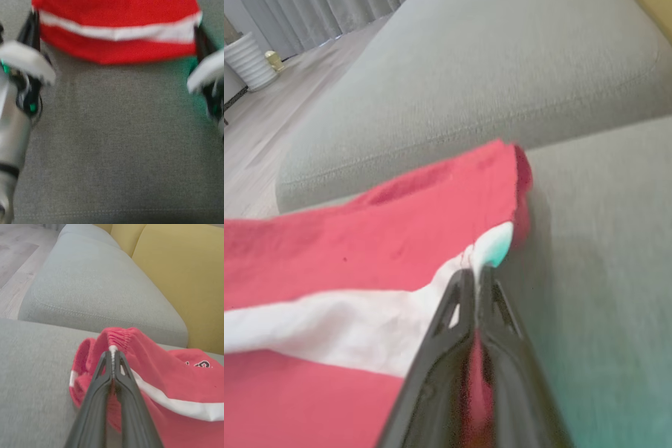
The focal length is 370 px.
- Which is more close to camera, the surface at column 227, row 316 or the surface at column 364, row 25?
- The surface at column 227, row 316
- What's the camera's distance to the surface at column 444, row 176, in millimeters?
- 205 mm
- Order the surface at column 671, row 227 and the surface at column 277, row 3 by distance to the camera: which is closest?
- The surface at column 671, row 227
- Would you say the surface at column 352, row 399 lies more than 300 mm from where the camera is? Yes or no?
- No
